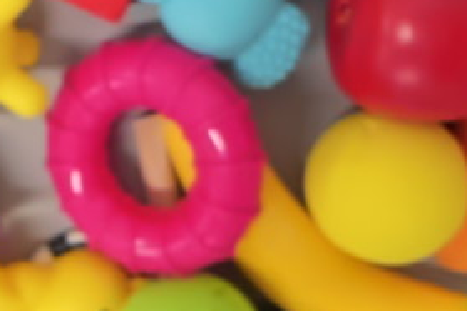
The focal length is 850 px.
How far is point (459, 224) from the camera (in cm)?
32.4
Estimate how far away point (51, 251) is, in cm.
37.4
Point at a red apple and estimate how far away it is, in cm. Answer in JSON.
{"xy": [446, 4], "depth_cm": 28.3}
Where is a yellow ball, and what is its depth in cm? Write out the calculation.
Pixel: (387, 181)
Opposite edges: (375, 263), (398, 121)
Apparent size = √((398 − 375)² + (263 − 121)²) = 144 px
Physical size ≈ 5.7 cm
Depth = focal length × physical size ÷ apparent size = 850 × 5.7 ÷ 144 = 33.6 cm
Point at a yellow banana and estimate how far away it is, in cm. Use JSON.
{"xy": [365, 305], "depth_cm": 35.2}
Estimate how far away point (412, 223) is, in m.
0.32
